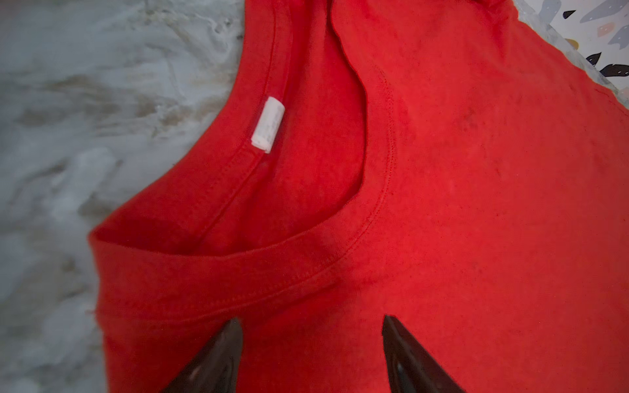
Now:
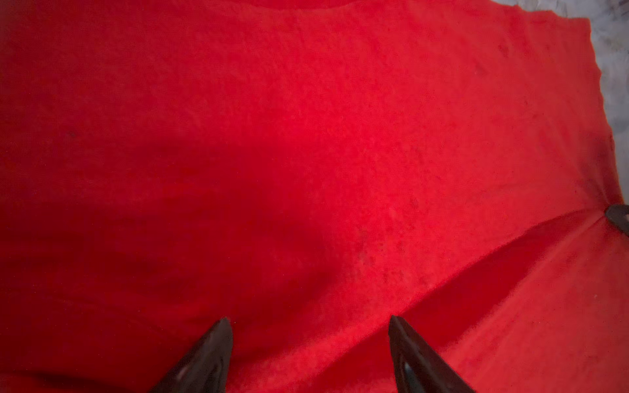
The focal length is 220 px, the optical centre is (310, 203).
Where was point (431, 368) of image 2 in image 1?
on the gripper
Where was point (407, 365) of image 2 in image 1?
on the gripper
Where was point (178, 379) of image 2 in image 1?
on the gripper
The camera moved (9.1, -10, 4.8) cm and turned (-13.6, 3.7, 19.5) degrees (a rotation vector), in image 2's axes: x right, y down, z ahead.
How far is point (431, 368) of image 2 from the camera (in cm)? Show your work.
Match in image 1: it moves with the camera, so can't triangulate
Estimated depth ≈ 6.4 cm
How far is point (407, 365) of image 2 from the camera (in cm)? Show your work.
Match in image 1: it moves with the camera, so can't triangulate
Estimated depth ≈ 7.7 cm
